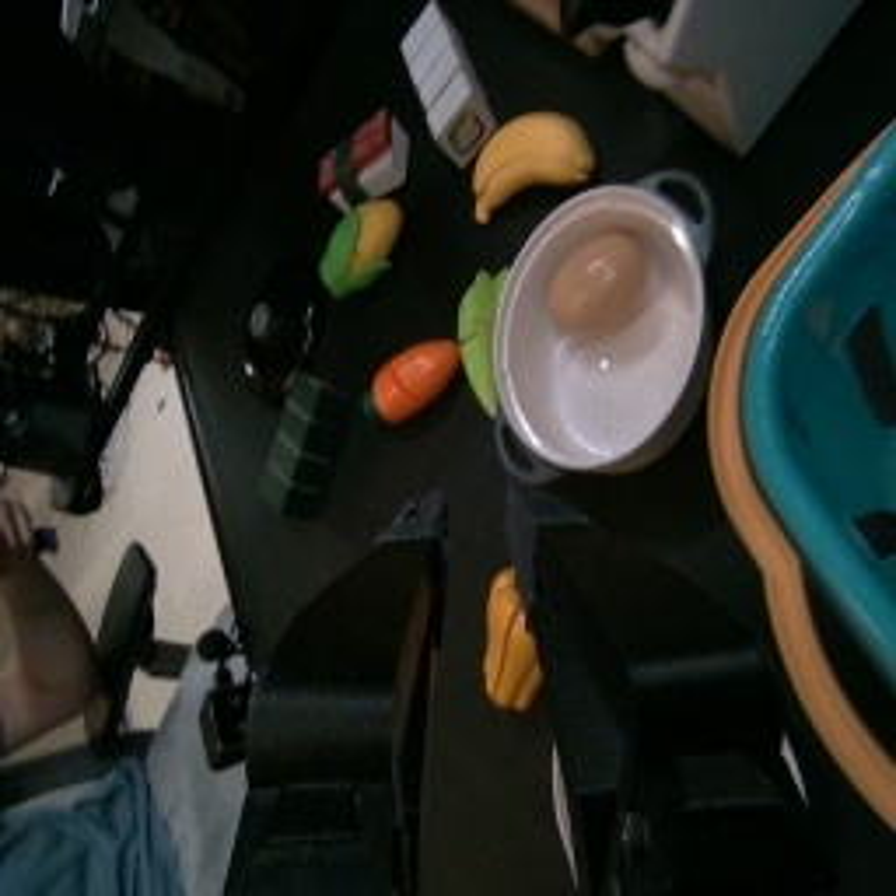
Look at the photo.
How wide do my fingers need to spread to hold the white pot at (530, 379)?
4.7 inches
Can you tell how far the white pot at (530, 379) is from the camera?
13.5 inches
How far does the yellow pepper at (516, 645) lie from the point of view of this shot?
12.9 inches
